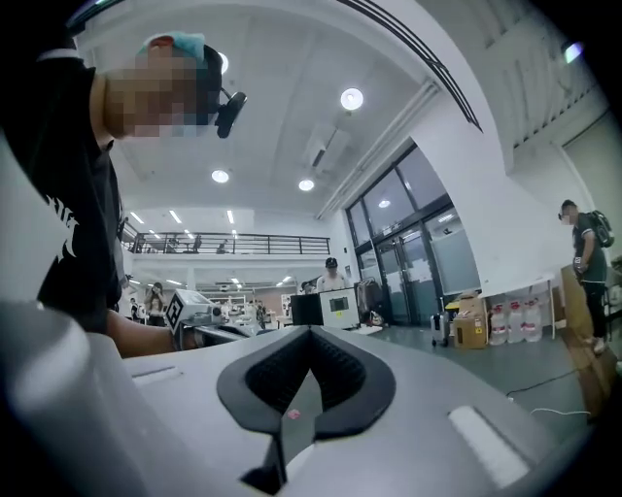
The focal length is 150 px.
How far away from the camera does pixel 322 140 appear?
355.2cm

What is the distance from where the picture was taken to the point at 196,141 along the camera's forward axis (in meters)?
2.90

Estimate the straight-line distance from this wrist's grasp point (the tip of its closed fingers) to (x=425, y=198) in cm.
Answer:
419.1

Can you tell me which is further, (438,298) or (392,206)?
(392,206)

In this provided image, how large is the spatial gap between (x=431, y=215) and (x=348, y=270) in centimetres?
327.5

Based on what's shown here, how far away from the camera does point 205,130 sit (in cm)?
274.0

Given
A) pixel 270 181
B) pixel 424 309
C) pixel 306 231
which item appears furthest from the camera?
pixel 306 231

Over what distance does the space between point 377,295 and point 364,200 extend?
3311mm

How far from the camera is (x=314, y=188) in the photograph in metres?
5.53

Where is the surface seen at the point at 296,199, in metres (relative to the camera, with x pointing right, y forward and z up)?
(-0.555, 5.897, 2.194)

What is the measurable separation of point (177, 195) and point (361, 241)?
7183mm

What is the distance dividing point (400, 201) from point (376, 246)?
1.55m

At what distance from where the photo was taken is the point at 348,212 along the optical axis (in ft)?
19.27

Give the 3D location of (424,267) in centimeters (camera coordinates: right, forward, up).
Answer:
(275.4, 302.1, -37.2)

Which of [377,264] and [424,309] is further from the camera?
[377,264]

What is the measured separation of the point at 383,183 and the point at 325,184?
220.3 centimetres

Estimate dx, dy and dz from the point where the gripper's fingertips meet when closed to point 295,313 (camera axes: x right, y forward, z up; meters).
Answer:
(-0.167, 1.601, -0.691)

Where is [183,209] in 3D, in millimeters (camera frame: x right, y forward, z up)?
(-5028, 4625, 1703)

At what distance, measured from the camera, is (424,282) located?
3.01 meters

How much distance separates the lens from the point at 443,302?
2.08m

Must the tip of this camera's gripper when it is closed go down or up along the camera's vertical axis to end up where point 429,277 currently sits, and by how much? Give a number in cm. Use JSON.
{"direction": "down", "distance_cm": 54.0}

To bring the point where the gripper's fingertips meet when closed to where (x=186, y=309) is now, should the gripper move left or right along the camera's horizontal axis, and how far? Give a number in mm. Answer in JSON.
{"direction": "left", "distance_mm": 209}

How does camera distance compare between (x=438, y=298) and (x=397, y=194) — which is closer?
(x=438, y=298)

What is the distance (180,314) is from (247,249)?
5339mm

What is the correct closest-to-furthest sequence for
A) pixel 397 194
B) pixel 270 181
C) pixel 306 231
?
pixel 397 194 < pixel 270 181 < pixel 306 231

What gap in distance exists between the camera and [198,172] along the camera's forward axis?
3.77 meters

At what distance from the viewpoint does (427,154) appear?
2.46 m
